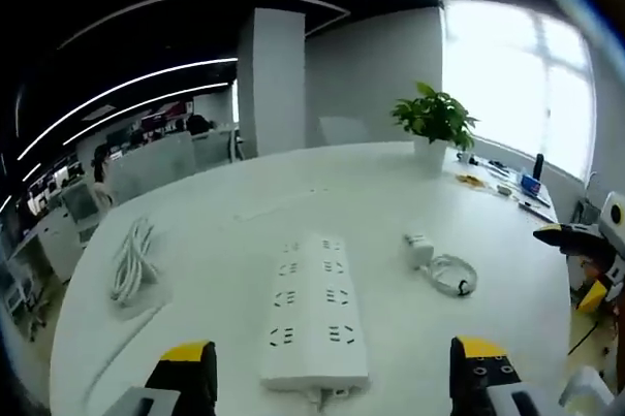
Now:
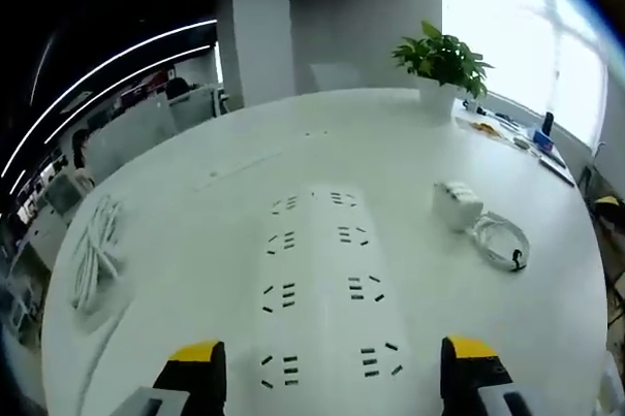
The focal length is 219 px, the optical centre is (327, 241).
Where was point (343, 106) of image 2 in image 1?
[345, 163]
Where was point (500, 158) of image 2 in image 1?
[478, 207]
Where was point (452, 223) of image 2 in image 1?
[410, 262]
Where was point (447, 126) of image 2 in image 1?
[436, 180]
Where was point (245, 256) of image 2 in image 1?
[262, 278]
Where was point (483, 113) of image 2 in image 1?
[476, 162]
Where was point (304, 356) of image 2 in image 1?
[298, 328]
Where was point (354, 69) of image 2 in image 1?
[360, 122]
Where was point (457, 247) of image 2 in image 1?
[414, 279]
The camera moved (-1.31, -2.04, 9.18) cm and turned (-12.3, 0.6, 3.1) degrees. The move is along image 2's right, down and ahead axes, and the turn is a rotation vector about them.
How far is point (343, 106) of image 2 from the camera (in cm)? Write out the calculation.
Same point in image 1: (345, 163)
Lens distortion: too large to triangulate
Depth by eye ≈ 60.9 cm
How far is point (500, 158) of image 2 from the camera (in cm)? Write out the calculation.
Same point in image 1: (478, 207)
Lens distortion: too large to triangulate
Depth by eye ≈ 35.9 cm
